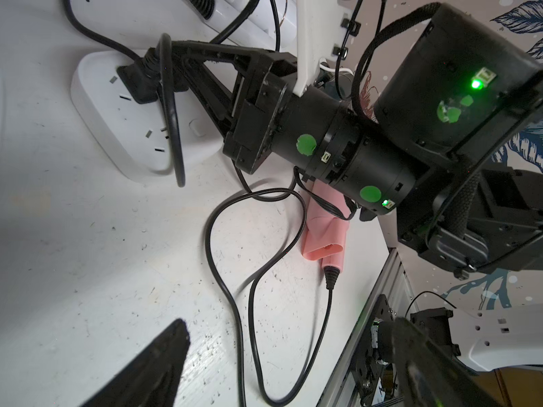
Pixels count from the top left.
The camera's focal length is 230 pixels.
Of the spot at column 496, row 170 and the spot at column 488, row 67, which sits deeper in the scene?
1) the spot at column 496, row 170
2) the spot at column 488, row 67
=> 1
How far is the spot at column 496, row 170 away from the spot at column 266, row 134?
1) 18.8 cm
2) 6.4 cm
3) 3.7 cm
4) 11.0 cm
=> 1
Estimate the real-world distance between the spot at column 488, row 67 and the spot at column 408, row 315.
1) 528.3 cm
2) 131.5 cm
3) 263.6 cm
4) 65.6 cm
=> 4
the depth at the spot at column 408, row 315?
1) 83.8 cm
2) 59.1 cm
=> 2
i need the depth for the spot at column 315, row 258
1) 19.1 cm
2) 100.0 cm
3) 57.6 cm
4) 33.2 cm
=> 4
